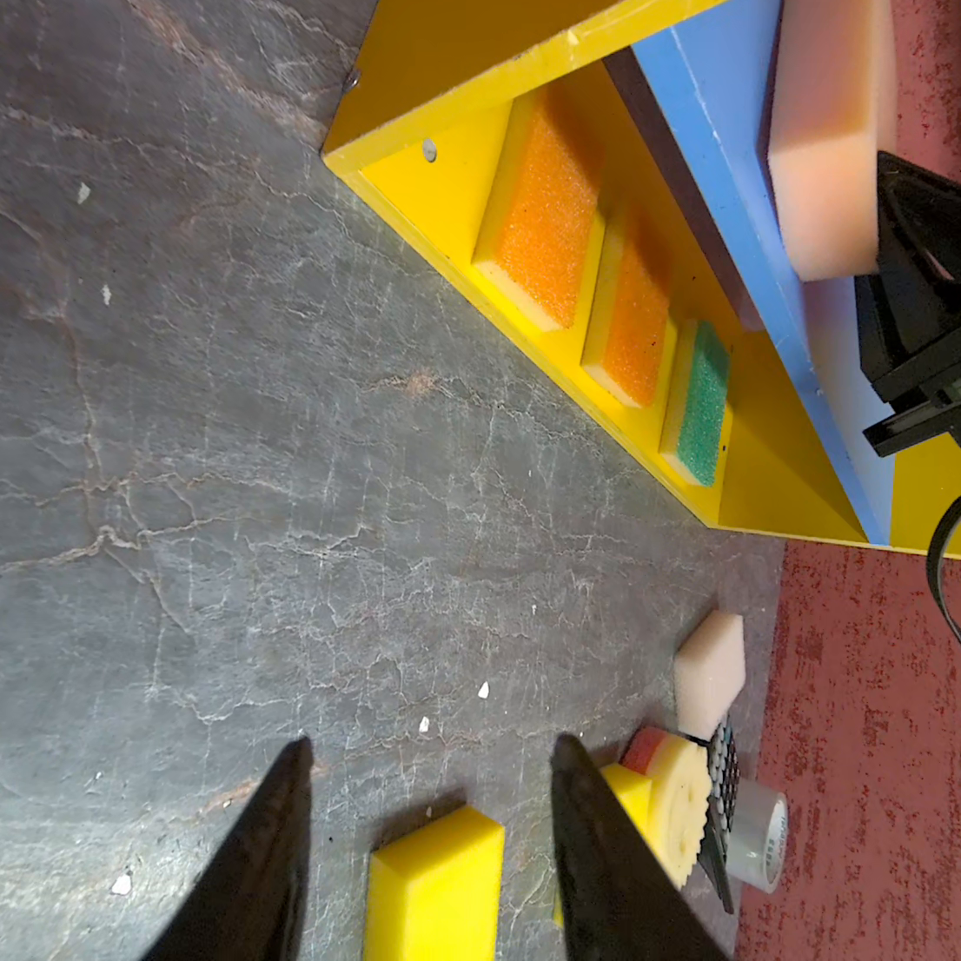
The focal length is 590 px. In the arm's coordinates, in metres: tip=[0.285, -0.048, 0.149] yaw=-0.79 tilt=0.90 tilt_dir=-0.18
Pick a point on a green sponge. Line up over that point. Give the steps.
Green sponge: pixel (690, 445)
Spot straight below the gripper: (111, 603)
Gap right in the image: about 0.411 m
Gap up in the image: about 0.044 m
Image right, in the arm's axes = (cos(yaw), sin(yaw)) = (cos(-0.79), sin(-0.79)) = (0.704, -0.710)
Image up, in the arm's axes = (-sin(yaw), cos(yaw)) = (0.710, 0.704)
Move = gap right * image right + gap up * image up = 0.411 * (0.704, -0.710) + 0.044 * (0.710, 0.704) = (0.321, -0.261) m
Target = tip + move = (0.285, -0.048) + (0.321, -0.261) = (0.606, -0.309) m
Distance to move = sqrt(0.321^2 + (-0.261)^2) = 0.414 m
Lined up before moving (within 0.02 m)? 0.414 >= 0.02, so no
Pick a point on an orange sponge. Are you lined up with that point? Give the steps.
Orange sponge: pixel (539, 235)
Spot straight below the gripper: (111, 603)
Gap right in the image: about 0.194 m
Gap up in the image: about 0.149 m
Image right, in the arm's axes = (cos(yaw), sin(yaw)) = (cos(-0.79), sin(-0.79)) = (0.704, -0.710)
Image up, in the arm's axes = (-sin(yaw), cos(yaw)) = (0.710, 0.704)
Move = gap right * image right + gap up * image up = 0.194 * (0.704, -0.710) + 0.149 * (0.710, 0.704) = (0.242, -0.033) m
Target = tip + move = (0.285, -0.048) + (0.242, -0.033) = (0.527, -0.081) m
Distance to move = sqrt(0.242^2 + (-0.033)^2) = 0.244 m
Lined up (within 0.02 m)? 0.244 >= 0.02, so no
